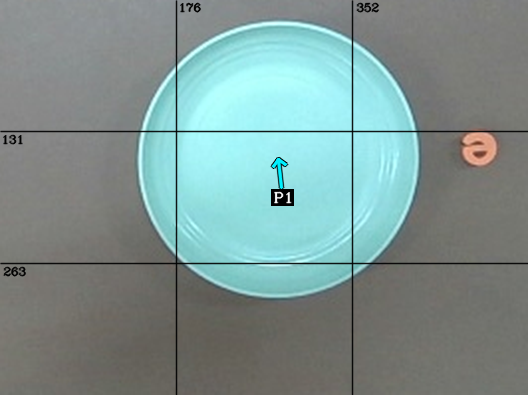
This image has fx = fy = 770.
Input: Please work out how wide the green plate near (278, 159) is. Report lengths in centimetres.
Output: 19.8 cm
